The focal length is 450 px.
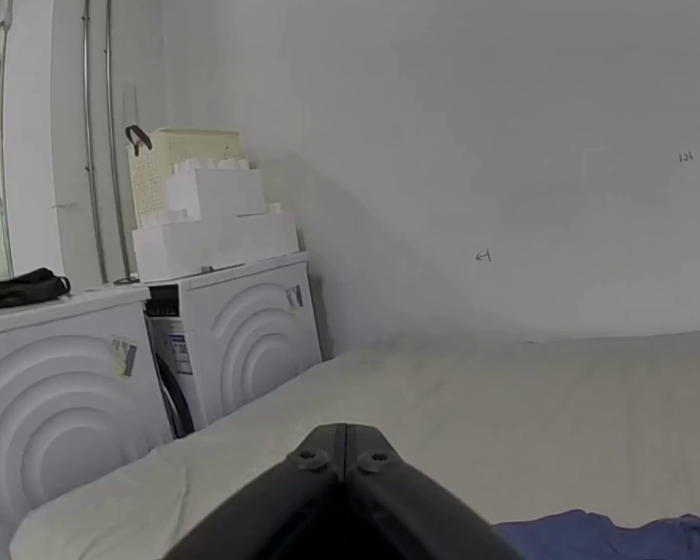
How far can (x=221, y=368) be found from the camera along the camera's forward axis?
1179 mm

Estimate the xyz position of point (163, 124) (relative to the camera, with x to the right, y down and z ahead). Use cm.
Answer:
(-93.1, -76.1, 200.7)

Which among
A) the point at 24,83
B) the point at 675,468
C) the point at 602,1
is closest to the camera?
the point at 675,468

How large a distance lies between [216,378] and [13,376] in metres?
0.547

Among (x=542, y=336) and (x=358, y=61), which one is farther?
(x=358, y=61)

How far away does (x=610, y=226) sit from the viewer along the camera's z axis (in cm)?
110.2

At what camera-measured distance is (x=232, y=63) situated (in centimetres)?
173.5

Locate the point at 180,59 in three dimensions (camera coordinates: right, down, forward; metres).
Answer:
(-0.842, -1.072, 1.916)

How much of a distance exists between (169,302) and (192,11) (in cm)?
157.1

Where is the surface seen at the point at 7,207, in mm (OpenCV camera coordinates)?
(-1926, -356, 2013)

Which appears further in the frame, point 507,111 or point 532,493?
point 507,111

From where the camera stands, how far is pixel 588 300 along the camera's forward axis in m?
1.169

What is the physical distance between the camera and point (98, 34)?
5.488 feet

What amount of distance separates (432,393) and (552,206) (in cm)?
64.3

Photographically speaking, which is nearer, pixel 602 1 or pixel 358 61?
pixel 602 1

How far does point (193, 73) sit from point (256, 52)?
0.422 meters

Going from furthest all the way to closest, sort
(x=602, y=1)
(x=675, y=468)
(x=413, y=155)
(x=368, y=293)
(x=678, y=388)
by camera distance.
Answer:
(x=368, y=293) > (x=413, y=155) > (x=602, y=1) > (x=678, y=388) > (x=675, y=468)

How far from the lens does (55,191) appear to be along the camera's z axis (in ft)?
5.134

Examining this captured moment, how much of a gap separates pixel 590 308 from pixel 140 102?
2075mm

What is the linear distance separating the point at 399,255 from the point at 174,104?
1.393m

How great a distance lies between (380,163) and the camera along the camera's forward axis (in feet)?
4.779

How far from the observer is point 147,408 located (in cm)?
97.4

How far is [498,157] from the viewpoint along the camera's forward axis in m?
1.240
